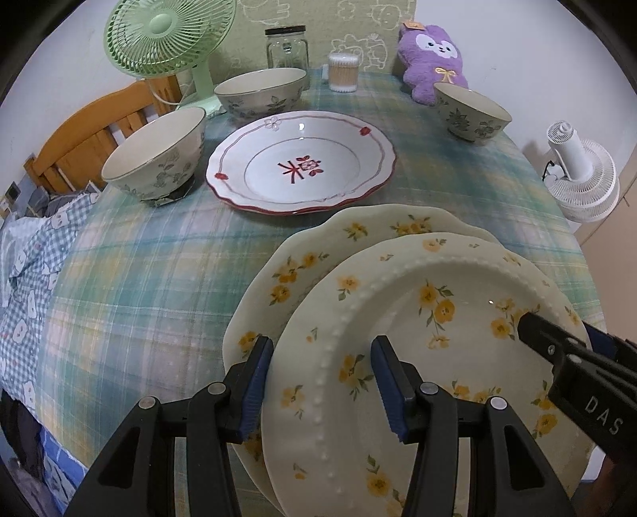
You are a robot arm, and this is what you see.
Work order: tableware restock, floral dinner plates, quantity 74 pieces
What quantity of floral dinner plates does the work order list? 74 pieces
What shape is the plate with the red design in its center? Round with a wavy edge
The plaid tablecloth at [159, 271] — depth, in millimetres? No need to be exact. about 179 millimetres
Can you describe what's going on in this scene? Black gripper jaws with blue pads reach over a table covered with a plaid cloth, where floral plates and bowls are laid out. A green fan, a glass jar, a container of cotton swabs and a purple plush toy sit toward the back. A wooden chair stands to the left and a white fan is on the right.
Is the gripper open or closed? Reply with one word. Open
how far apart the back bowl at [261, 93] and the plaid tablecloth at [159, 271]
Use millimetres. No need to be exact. about 217 millimetres
